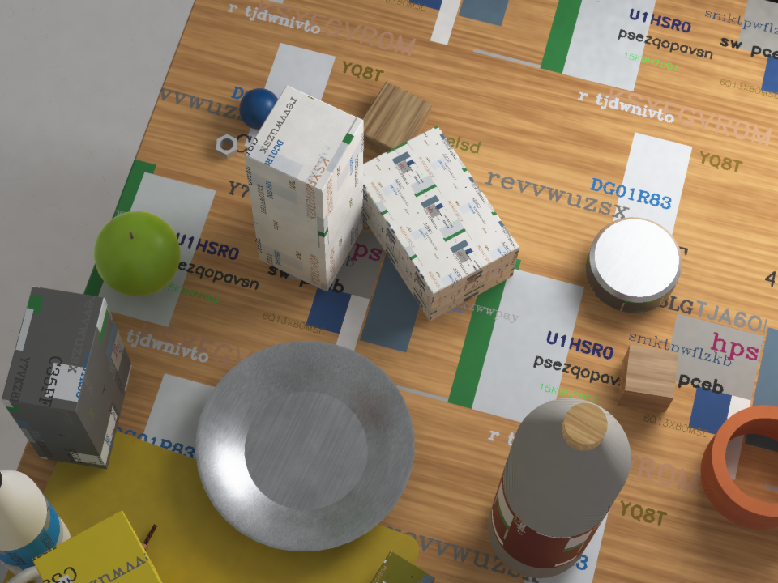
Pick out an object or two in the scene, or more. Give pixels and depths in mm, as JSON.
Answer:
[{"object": "can", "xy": [634, 265], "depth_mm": 1436}, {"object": "cube", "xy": [647, 378], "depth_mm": 1387}]

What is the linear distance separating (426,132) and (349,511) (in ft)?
1.156

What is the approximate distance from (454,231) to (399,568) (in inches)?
11.89

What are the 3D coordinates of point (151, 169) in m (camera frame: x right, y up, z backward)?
(-0.227, 0.116, -1.501)

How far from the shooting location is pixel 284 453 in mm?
1394

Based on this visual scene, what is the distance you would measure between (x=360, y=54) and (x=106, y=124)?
0.927m

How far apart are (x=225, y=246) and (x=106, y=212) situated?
2.967ft

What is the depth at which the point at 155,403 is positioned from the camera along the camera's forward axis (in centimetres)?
141.5

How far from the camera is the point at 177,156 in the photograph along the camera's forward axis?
4.944ft

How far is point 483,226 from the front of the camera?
141.1cm

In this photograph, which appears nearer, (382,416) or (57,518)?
(57,518)

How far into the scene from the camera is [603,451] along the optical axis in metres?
1.117

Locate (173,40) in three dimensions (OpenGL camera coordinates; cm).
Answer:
(-33.5, 39.0, -244.6)

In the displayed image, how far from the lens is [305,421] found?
1.406 metres

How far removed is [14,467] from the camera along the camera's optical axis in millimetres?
2187

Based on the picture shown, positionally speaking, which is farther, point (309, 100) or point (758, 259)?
point (758, 259)

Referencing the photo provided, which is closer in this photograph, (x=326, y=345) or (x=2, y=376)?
(x=326, y=345)

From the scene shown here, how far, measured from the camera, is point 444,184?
142.6 cm
